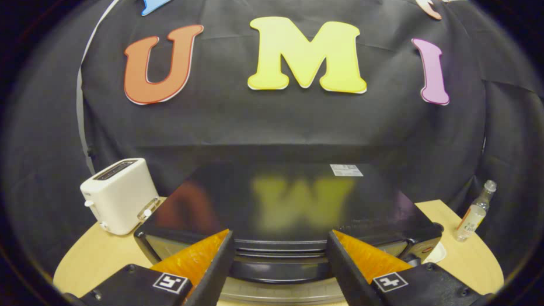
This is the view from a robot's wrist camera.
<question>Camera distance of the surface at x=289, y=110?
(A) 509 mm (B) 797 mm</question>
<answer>A</answer>
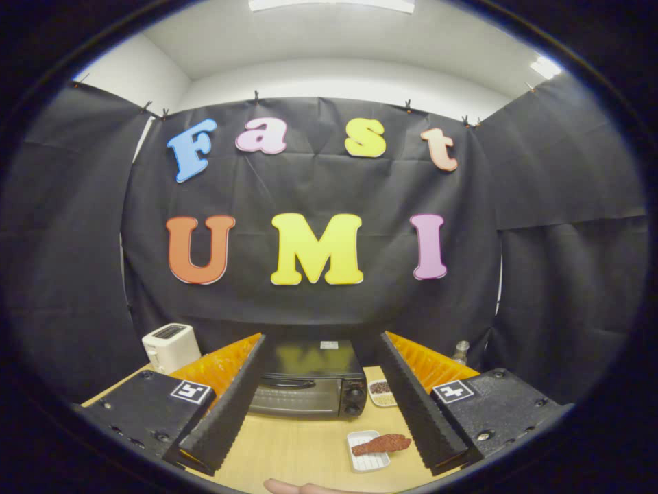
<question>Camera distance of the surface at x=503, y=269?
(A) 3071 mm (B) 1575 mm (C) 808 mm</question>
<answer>C</answer>
